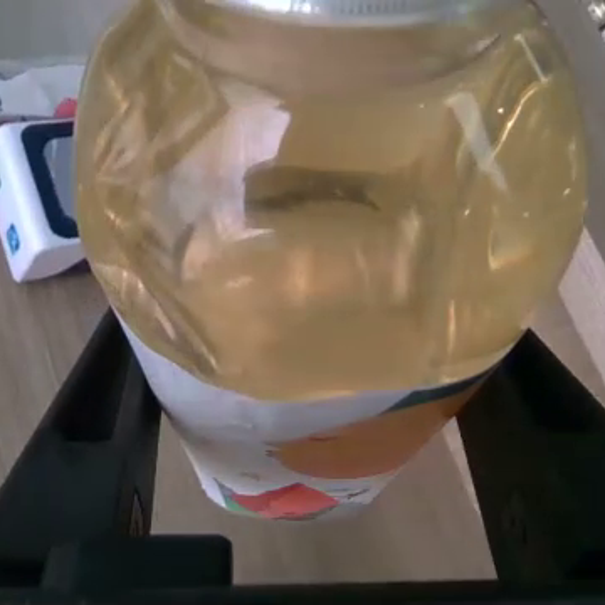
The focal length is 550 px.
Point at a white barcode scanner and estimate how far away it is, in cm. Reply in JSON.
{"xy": [26, 167], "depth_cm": 34.6}
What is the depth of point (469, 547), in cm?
50.7
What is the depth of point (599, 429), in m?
0.078
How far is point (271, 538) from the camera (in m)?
0.400
